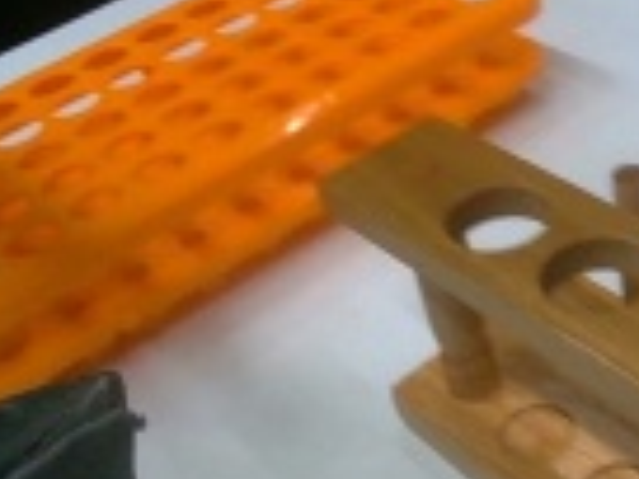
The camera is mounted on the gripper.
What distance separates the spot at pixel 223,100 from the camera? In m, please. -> 0.37
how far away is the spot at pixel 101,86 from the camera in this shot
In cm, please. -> 40
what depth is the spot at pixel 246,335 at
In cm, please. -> 34
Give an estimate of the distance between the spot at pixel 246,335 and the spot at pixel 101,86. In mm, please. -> 117
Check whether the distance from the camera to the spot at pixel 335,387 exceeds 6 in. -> yes
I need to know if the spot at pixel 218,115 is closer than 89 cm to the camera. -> yes
